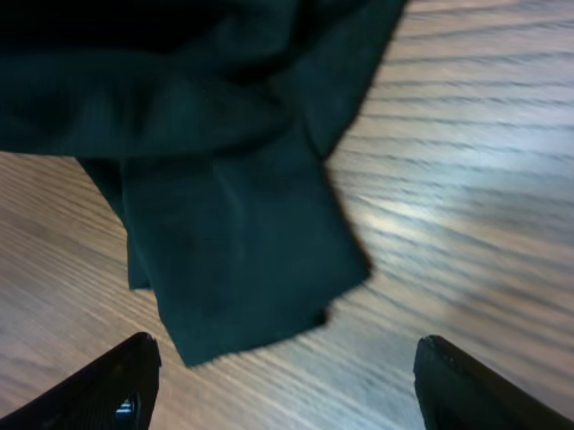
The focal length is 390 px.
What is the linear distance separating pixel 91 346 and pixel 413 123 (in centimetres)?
24.0

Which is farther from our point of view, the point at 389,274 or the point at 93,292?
the point at 93,292

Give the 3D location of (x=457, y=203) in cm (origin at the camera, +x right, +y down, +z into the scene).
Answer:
(6.8, -0.5, 15.5)

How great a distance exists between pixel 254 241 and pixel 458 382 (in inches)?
4.90

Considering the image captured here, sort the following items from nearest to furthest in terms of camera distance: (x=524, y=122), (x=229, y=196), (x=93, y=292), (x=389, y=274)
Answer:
(x=524, y=122) → (x=389, y=274) → (x=229, y=196) → (x=93, y=292)

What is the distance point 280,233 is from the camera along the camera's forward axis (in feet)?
0.591

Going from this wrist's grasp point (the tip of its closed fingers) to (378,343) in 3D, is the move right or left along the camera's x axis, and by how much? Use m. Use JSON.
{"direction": "right", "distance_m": 0.040}

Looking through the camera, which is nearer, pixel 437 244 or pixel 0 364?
pixel 437 244

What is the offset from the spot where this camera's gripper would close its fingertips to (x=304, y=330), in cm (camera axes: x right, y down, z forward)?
(0.9, 1.9, 8.6)

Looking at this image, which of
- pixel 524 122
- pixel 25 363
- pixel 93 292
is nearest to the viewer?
pixel 524 122

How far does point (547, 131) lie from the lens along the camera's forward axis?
0.142 meters

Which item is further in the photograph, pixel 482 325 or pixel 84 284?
pixel 84 284

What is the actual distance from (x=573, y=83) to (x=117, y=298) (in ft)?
0.835

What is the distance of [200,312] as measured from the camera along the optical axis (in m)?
0.195

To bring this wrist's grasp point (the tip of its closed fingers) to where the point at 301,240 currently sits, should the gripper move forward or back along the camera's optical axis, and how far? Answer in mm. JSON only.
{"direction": "forward", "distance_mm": 81}

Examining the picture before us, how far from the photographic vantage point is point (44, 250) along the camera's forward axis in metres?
0.277

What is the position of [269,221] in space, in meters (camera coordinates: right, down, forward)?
(-0.008, 0.003, 0.181)

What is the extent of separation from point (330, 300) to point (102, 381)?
11.8 cm

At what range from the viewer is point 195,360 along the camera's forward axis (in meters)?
0.198

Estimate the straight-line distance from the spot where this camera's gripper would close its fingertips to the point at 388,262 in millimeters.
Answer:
86

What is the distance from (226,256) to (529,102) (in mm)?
145

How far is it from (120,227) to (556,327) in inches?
9.02

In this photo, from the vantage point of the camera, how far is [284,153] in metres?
0.182

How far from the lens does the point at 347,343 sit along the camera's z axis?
0.576 feet

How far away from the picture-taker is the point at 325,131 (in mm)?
175

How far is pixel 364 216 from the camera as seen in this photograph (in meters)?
0.172

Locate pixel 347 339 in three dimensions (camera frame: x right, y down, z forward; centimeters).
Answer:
(2.7, 5.7, 17.6)
